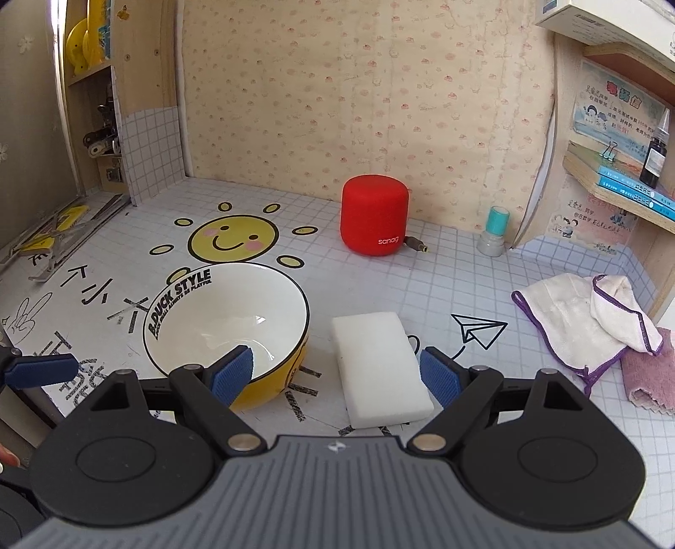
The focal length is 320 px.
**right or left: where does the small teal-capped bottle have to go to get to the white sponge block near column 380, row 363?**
left

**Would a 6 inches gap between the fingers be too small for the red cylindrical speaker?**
No

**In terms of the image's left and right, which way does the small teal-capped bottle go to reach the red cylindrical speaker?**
left

